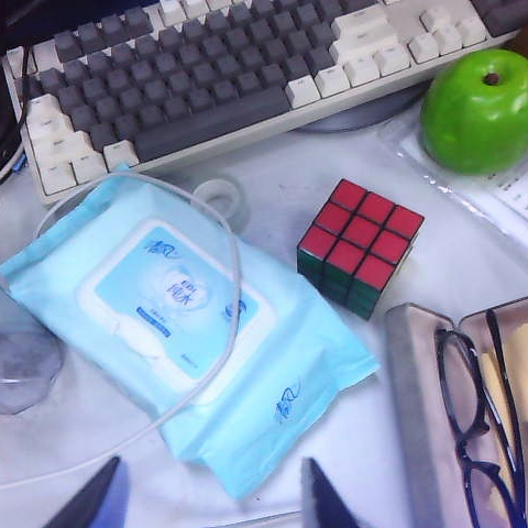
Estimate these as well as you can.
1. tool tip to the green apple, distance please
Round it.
~0.29m
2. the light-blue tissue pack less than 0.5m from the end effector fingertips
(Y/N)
Y
